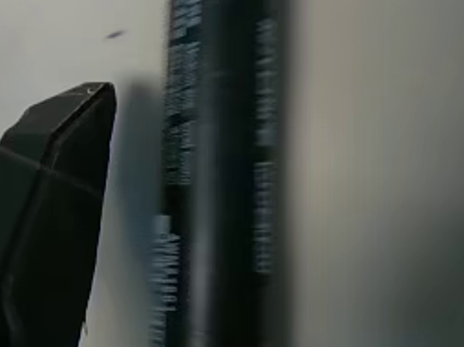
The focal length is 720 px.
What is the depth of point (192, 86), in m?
0.113
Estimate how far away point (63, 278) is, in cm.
9.4
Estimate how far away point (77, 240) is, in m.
0.100
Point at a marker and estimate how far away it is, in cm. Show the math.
Location: (210, 267)
Edge pixels: (168, 40), (274, 44)
Size in the image = sqrt((274 - 168)**2 + (44 - 40)**2) = 106 px
Physical size ~ 1.7 cm
Depth = focal length * physical size / size in the image = 720 * 1.7 / 106 = 11.5 cm
